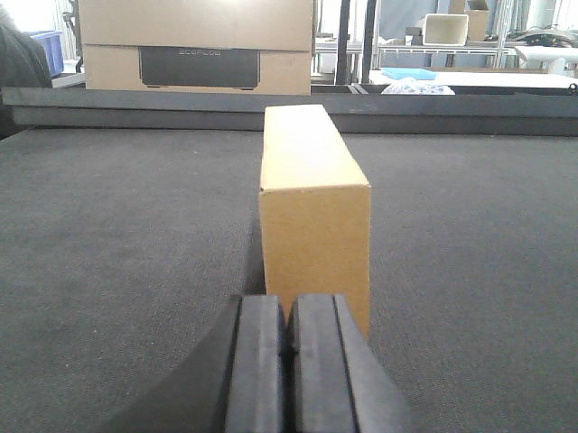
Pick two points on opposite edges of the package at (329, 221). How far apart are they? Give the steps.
True span ≈ 5.6 cm
Opposite edges: (260, 221), (369, 222)
Apparent span = √((369 - 260)² + (222 - 221)²) = 109 px
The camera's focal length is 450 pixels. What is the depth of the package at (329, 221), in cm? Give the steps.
Distance from the camera = focal length × true span / apparent span = 450 × 5.6 / 109 = 23.1 cm
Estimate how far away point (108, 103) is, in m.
0.920
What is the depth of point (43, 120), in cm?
93.8
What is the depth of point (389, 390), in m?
0.085
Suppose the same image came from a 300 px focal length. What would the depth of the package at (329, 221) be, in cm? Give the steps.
Distance from the camera = focal length × true span / apparent span = 300 × 5.6 / 109 = 15.4 cm
